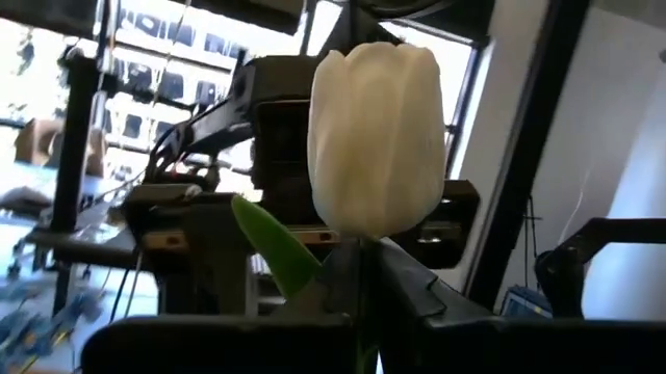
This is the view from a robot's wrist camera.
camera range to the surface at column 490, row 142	302.6 centimeters
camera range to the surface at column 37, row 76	263.5 centimeters
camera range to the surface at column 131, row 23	270.9 centimeters
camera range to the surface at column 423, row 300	6.4 centimeters
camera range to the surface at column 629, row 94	270.3 centimeters
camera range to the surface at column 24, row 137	229.7 centimeters
